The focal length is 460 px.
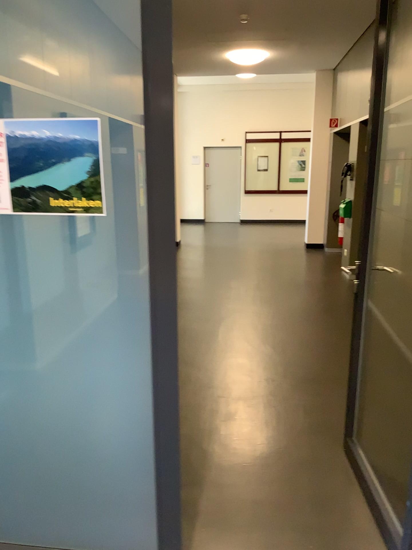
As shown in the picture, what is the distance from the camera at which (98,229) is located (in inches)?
58.2

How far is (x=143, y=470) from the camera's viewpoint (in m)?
1.68

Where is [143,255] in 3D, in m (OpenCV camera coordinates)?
(-0.19, -0.04, 1.43)

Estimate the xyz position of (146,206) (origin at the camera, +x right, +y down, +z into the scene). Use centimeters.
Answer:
(-18, -19, 138)

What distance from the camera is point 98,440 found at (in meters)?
1.66

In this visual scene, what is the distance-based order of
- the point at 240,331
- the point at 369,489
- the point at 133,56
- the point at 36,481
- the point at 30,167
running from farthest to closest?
the point at 240,331
the point at 369,489
the point at 36,481
the point at 30,167
the point at 133,56

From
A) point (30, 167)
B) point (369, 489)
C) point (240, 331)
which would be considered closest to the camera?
point (30, 167)

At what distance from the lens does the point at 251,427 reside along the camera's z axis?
278cm

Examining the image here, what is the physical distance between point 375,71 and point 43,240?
5.53 feet

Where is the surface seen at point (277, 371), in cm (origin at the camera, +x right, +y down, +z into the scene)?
(55, 79, 352)

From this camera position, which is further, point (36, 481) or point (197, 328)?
point (197, 328)

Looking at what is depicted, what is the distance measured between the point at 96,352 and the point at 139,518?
0.67 m

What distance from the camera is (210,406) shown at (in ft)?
9.96

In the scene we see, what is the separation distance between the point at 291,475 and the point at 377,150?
65.4 inches

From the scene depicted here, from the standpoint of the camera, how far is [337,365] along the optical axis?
3637 millimetres

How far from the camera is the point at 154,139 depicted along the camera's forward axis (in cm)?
135

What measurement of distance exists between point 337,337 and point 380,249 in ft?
6.88

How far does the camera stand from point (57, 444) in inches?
66.3

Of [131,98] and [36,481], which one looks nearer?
[131,98]

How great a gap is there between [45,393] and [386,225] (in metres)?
1.72

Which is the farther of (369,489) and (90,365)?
(369,489)

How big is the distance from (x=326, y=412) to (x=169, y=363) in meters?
1.82

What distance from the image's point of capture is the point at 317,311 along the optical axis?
4902mm
